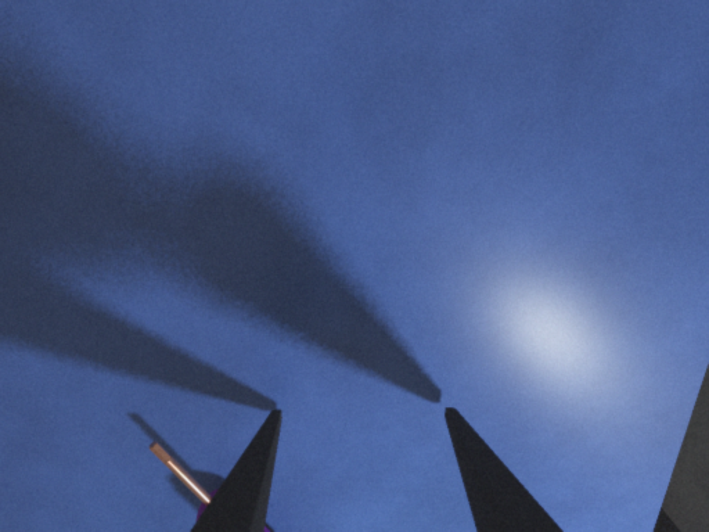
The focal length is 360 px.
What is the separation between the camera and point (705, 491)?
0.603 m

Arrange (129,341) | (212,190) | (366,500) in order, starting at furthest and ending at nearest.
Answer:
(366,500) → (129,341) → (212,190)

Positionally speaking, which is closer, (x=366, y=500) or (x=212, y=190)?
(x=212, y=190)

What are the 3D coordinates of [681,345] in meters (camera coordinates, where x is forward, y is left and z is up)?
(0.160, -0.143, -0.035)

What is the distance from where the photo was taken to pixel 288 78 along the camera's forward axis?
0.353 ft

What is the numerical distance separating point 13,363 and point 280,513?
0.140m

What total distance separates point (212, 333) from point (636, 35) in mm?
172

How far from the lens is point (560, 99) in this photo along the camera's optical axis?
11.4 cm

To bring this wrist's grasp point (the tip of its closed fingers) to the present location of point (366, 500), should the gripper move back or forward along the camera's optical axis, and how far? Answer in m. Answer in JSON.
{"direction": "forward", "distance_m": 0.031}

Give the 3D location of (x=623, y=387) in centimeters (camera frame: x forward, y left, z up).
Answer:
(16.8, -12.4, -5.6)

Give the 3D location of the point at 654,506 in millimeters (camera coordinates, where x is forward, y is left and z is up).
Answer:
(208, -171, -137)

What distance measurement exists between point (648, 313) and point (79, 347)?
22.9 centimetres

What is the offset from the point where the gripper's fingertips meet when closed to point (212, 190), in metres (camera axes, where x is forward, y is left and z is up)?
(-0.040, 0.051, 0.089)

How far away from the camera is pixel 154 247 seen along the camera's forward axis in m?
0.127

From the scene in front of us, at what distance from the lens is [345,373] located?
0.508 feet

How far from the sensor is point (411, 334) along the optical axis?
148 millimetres

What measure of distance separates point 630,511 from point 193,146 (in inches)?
11.46

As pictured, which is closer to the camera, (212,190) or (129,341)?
(212,190)

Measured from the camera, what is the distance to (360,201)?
0.124m

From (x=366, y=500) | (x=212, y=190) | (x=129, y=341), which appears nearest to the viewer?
(x=212, y=190)

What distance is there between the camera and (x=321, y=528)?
198mm

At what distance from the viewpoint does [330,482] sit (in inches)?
7.21

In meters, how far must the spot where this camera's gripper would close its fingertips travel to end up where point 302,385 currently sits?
0.030

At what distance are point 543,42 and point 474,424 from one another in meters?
0.155

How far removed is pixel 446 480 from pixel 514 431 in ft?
0.145

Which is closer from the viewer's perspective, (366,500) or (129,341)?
(129,341)
